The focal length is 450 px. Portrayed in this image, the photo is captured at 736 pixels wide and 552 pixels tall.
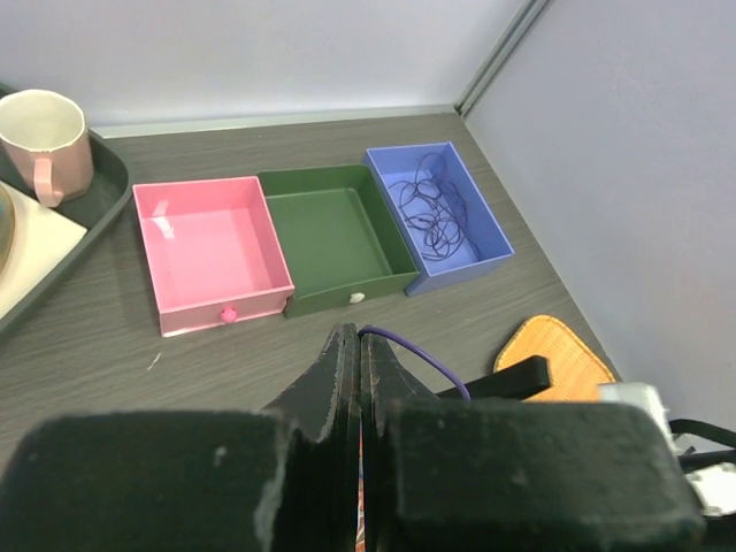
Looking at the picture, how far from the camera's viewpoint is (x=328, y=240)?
0.67 m

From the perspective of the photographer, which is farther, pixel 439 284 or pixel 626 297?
pixel 626 297

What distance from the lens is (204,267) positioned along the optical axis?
578 mm

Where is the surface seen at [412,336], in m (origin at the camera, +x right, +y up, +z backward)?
(0.062, -0.083, -0.649)

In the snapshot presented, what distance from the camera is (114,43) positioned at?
1.807 feet

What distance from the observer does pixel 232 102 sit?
714 millimetres

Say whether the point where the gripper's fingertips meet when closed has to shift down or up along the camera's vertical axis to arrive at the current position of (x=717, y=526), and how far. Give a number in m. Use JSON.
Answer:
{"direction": "down", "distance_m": 0.115}

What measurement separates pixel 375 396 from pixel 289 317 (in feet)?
1.70

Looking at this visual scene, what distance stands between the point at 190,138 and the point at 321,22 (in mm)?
256

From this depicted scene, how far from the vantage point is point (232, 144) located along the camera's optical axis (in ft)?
2.27

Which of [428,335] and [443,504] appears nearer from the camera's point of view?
[443,504]

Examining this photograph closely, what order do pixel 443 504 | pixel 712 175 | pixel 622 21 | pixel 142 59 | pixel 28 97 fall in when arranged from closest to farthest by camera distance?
pixel 443 504 < pixel 28 97 < pixel 142 59 < pixel 712 175 < pixel 622 21

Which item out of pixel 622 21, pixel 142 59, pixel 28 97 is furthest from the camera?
pixel 622 21

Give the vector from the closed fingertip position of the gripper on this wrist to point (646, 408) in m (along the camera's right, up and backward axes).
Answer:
(0.142, -0.047, -0.074)

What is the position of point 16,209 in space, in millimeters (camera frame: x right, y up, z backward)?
(-392, 76, -496)

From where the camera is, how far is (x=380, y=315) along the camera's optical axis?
64.6 centimetres

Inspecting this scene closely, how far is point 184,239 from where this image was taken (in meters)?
0.58

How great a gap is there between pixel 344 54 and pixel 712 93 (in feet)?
1.74

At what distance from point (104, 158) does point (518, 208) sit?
0.69m

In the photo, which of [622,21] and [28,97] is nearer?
[28,97]

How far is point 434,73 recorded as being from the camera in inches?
33.53

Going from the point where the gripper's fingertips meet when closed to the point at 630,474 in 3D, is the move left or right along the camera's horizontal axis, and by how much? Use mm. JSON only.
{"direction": "right", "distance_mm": 22}

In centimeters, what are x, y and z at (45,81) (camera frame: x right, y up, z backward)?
(-40.4, 24.6, -55.7)

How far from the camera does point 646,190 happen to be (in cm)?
70.5

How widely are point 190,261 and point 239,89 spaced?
29.9cm

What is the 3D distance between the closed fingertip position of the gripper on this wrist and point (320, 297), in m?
0.42

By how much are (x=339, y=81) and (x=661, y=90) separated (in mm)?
498
